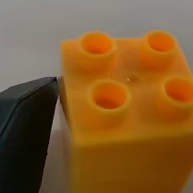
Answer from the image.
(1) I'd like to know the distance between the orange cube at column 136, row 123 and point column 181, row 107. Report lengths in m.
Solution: 0.012
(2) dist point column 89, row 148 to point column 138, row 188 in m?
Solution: 0.027
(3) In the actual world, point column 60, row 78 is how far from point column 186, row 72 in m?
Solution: 0.034
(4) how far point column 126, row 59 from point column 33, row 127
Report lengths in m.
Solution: 0.028
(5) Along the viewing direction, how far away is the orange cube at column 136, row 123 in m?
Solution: 0.083
